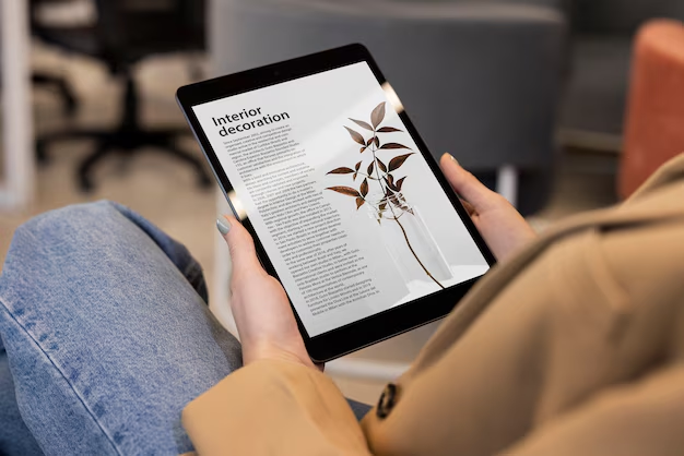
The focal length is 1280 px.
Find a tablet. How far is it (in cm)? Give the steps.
Pixel: (337, 195)
Edge pixels: (245, 71), (428, 322)
Apparent span = sqrt((428 - 245)**2 + (322 - 71)**2) = 311 px
Real span ~ 23.5 cm
Depth = focal length * real span / apparent span = 1280 * 23.5 / 311 = 96.7 cm
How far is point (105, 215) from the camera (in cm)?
98.9
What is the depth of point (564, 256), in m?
0.65
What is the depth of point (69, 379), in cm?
82.6
